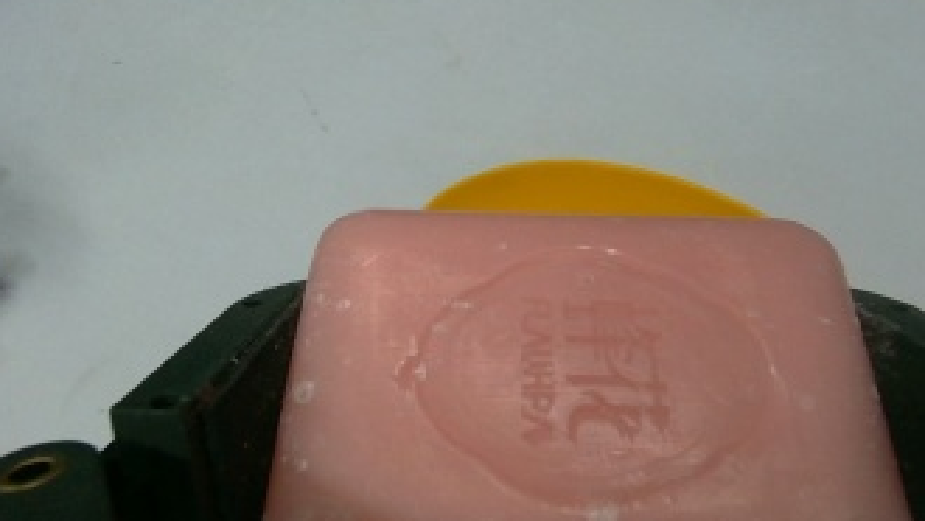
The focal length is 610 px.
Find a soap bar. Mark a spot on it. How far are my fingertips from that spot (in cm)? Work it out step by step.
Where the fingertips would meet: at (563, 329), depth ≈ 11.2 cm
Soap bar: at (584, 435), depth ≈ 7.0 cm
Forward = object depth − fingertip depth = 7.0 − 11.2 = -4.2 cm
Right of the fingertips ≈ -0.1 cm
Down from the fingertips ≈ 1.0 cm
Total distance = √(forward² + right² + down²) = √((-4.2)² + (-0.1)² + 1.0²) = 4.3 cm
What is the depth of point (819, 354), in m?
0.077
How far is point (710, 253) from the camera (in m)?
0.083
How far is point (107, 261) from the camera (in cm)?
27.5
